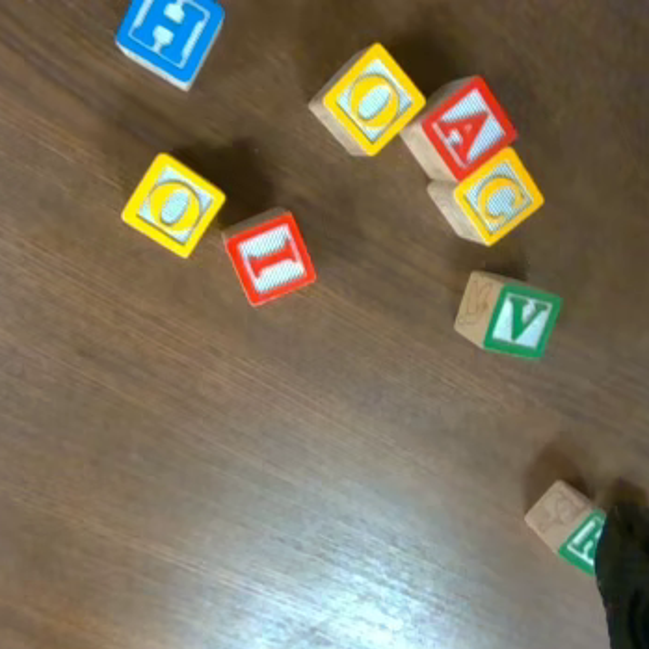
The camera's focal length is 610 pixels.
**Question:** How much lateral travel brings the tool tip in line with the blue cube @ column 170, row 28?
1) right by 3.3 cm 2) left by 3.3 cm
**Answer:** 2

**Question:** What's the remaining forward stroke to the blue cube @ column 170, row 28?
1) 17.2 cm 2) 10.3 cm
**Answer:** 1

